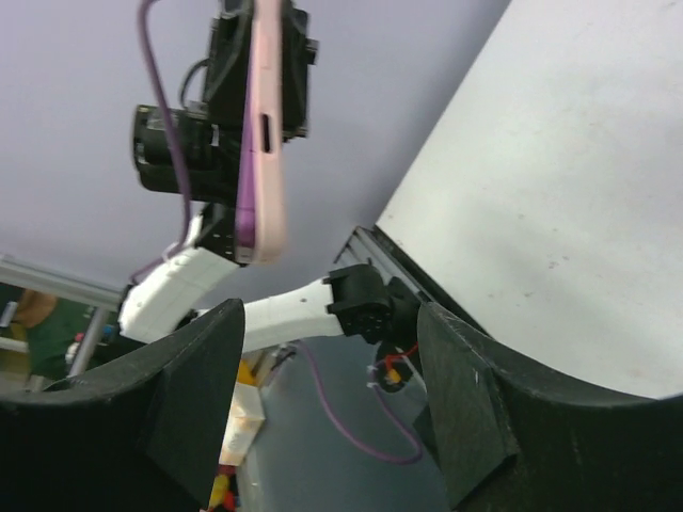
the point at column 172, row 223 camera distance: 70.4 cm
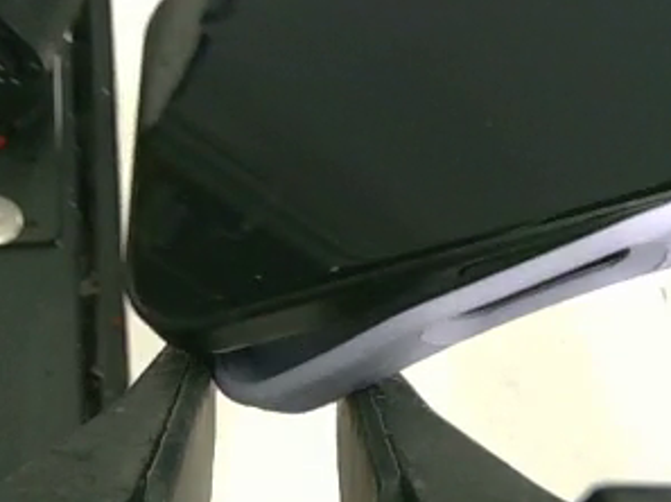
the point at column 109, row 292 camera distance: 50.7 cm
